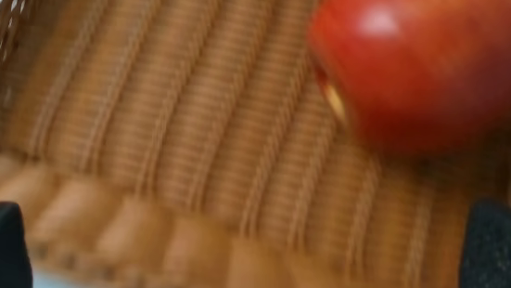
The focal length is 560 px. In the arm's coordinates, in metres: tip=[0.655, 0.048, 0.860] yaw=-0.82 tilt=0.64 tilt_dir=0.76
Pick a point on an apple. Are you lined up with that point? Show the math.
Apple: pixel (420, 46)
Spot straight below the gripper: (224, 213)
Offset right in the picture: about 0.071 m
Offset up in the picture: about 0.060 m
Picture right, in the arm's axes = (cos(yaw), sin(yaw)) = (cos(-0.82), sin(-0.82)) = (0.682, -0.731)
Picture up, in the arm's axes = (-sin(yaw), cos(yaw)) = (0.731, 0.682)
Move = offset right * picture right + offset up * picture up = 0.071 * (0.682, -0.731) + 0.060 * (0.731, 0.682) = (0.092, -0.011) m
Goal = tip + move = (0.655, 0.048) + (0.092, -0.011) = (0.747, 0.037) m
Distance to move = sqrt(0.092^2 + (-0.011)^2) = 0.093 m
Lined up (within 0.02 m)? 0.093 >= 0.02, so no
